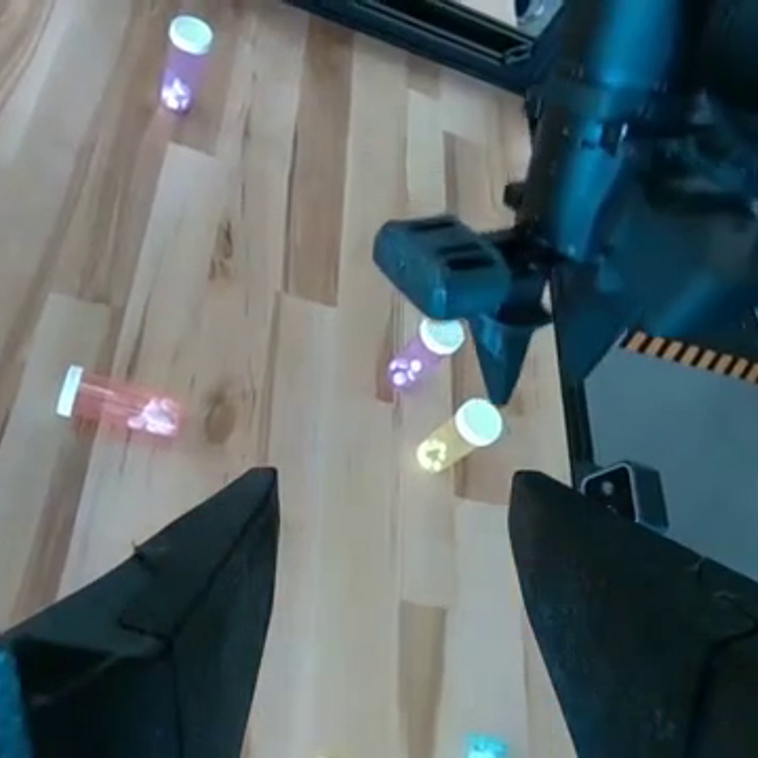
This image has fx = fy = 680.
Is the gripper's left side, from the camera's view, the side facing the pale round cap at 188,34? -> Yes.
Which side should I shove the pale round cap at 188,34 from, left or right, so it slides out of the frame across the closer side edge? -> Right.
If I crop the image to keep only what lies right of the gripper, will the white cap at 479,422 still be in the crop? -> Yes.
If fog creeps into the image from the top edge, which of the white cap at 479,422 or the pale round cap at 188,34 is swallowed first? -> The pale round cap.
